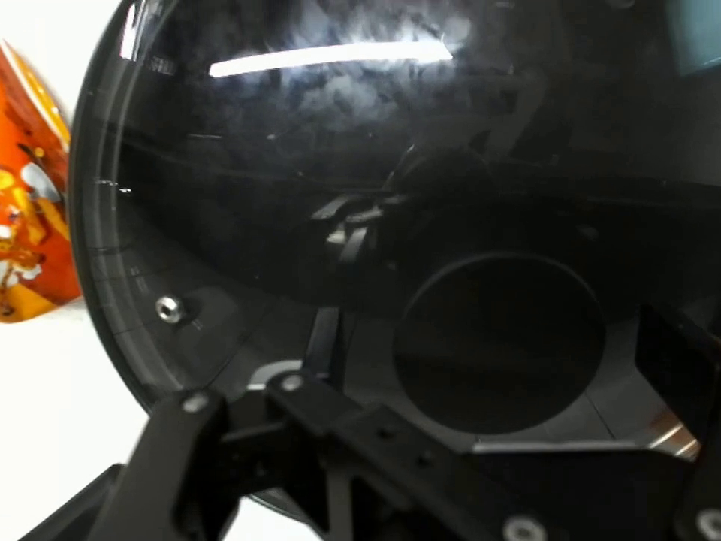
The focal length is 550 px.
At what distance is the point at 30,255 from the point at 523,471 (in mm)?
207

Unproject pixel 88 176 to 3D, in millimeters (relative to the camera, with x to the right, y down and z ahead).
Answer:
(-92, -32, 191)

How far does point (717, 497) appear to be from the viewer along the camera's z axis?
0.072 m

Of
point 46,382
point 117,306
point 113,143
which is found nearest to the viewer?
point 113,143

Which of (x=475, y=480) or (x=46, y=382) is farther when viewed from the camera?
(x=46, y=382)

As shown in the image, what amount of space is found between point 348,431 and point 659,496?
49 millimetres

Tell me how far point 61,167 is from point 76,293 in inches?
2.10

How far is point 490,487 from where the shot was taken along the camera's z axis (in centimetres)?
7.6

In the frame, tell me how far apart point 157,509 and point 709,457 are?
81 mm

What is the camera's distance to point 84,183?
192 millimetres

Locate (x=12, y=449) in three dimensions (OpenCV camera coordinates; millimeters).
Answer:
(-196, 101, 321)

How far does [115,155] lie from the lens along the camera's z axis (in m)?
0.191

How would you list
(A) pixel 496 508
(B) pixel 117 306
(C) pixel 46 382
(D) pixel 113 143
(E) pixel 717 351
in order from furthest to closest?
(C) pixel 46 382 > (B) pixel 117 306 > (D) pixel 113 143 > (E) pixel 717 351 > (A) pixel 496 508

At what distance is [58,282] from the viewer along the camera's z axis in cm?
23.4

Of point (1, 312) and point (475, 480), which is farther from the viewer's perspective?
point (1, 312)

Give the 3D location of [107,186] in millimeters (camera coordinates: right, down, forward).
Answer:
(-88, -29, 195)

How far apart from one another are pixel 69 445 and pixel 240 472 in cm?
26.2

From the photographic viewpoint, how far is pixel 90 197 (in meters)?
0.194

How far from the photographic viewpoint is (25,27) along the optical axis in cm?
22.7

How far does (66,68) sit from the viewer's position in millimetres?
233

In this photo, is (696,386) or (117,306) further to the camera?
(117,306)

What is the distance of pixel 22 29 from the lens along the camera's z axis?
22.7 cm

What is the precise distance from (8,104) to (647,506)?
0.245 m
